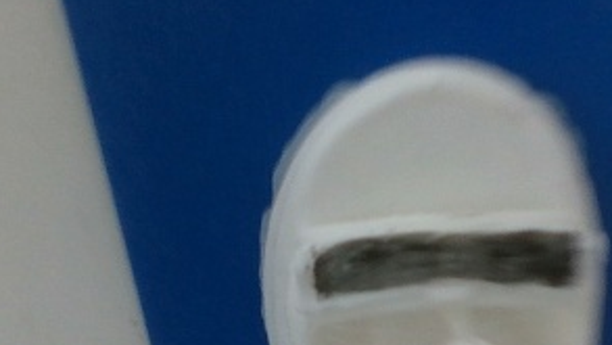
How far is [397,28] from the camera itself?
0.519 ft

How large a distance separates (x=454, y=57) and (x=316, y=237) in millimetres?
38

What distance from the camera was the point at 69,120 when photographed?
16.0 centimetres

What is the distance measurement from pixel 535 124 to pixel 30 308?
9.2 cm

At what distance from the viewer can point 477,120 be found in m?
0.157

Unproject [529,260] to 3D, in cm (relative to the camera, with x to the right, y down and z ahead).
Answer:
(3.6, 1.4, 15.2)

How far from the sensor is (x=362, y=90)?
0.521 ft

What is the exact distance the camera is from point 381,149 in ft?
0.512

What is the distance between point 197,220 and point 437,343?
4.6 cm

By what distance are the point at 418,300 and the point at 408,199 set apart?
0.017 meters

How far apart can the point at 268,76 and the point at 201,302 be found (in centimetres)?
4.1

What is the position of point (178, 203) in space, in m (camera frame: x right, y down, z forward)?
(-0.022, 0.005, 0.163)

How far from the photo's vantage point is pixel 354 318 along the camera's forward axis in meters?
0.151

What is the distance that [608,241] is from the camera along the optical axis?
6.49 inches

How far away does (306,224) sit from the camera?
0.157m

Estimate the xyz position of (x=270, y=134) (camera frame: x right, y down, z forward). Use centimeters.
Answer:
(-0.6, -0.6, 16.1)

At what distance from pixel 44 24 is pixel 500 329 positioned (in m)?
0.089

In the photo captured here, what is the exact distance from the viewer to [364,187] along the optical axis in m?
0.156
